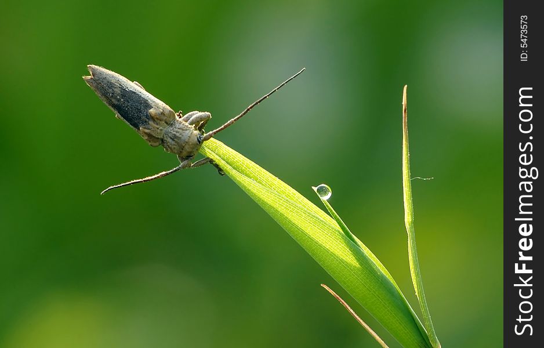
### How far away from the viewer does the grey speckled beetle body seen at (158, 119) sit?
~5.4 cm

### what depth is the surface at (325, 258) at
~5.0 cm

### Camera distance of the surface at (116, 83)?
~5.5 cm

